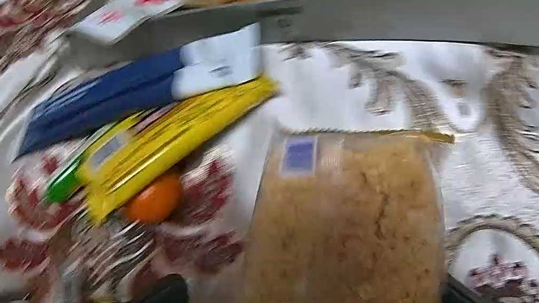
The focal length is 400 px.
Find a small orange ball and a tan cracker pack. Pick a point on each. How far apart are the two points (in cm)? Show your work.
Small orange ball: pixel (155, 198), depth ≈ 17.7 cm
Tan cracker pack: pixel (346, 243), depth ≈ 13.5 cm
Gap across the image ≈ 8.6 cm
Depth gap = 17.7 - 13.5 = 4.2 cm
Total distance = sqrt(gap across the image^2 + depth gap^2) = sqrt(8.6^2 + 4.2^2) = 9.6 cm
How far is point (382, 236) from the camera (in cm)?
13.4
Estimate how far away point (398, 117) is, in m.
0.181
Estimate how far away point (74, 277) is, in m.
0.172
